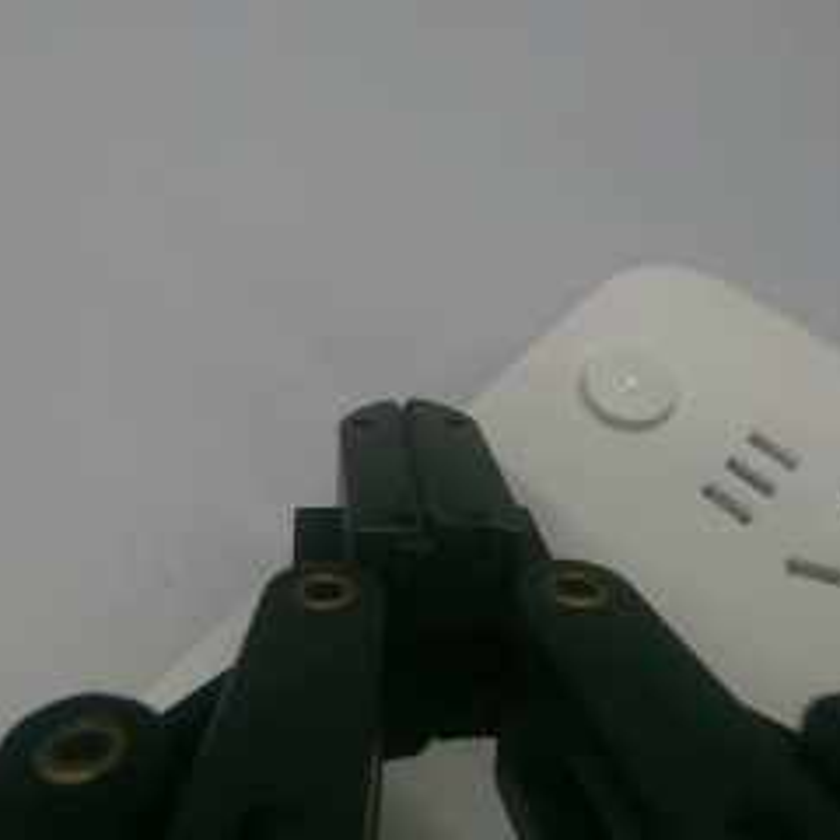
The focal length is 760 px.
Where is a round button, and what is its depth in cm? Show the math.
Position in the image: (631, 393)
Opposite edges: (582, 388), (673, 388)
Size in pixels = 673 - 582 = 91 px
Physical size: about 1.5 cm
Distance from the camera = focal length * physical size / size in pixels = 760 * 1.5 / 91 = 12.5 cm
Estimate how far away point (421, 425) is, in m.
0.096
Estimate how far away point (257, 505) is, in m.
0.154
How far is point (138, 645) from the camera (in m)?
0.140
